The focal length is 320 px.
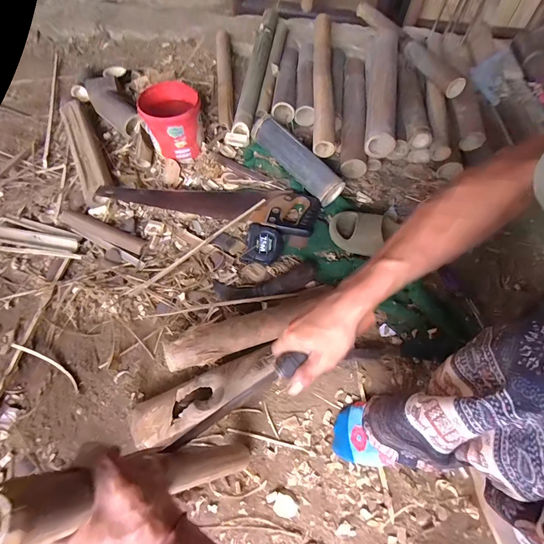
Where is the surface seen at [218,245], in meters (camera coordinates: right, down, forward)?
(-0.121, -0.059, 0.707)

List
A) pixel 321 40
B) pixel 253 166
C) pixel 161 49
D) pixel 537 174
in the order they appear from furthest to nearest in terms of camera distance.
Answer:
pixel 161 49, pixel 321 40, pixel 253 166, pixel 537 174

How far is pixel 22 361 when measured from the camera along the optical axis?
591 millimetres

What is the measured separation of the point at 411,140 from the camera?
81.5 cm

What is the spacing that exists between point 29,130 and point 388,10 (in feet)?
5.284

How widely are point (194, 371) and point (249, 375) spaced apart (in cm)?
11.4

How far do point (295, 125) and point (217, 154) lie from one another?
257 mm

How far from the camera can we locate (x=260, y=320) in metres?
0.585

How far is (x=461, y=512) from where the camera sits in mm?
506

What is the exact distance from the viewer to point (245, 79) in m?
0.951

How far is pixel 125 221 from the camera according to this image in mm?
742

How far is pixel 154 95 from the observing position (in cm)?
78.7

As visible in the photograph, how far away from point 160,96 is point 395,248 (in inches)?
28.99

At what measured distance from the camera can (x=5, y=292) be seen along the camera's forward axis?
2.214 feet

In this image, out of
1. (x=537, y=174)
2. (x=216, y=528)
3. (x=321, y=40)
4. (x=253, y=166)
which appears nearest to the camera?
(x=537, y=174)

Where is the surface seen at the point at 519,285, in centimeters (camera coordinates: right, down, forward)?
(55.7, 3.1, 70.9)

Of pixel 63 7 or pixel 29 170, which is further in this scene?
pixel 63 7

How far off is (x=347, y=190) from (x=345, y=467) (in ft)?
2.036

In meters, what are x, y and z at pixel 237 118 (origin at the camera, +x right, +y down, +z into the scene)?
(-0.095, -0.425, 0.873)

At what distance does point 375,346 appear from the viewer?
633mm

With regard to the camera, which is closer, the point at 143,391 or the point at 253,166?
the point at 143,391

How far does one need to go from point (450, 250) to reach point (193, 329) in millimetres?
429

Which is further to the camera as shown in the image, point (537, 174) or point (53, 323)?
point (53, 323)
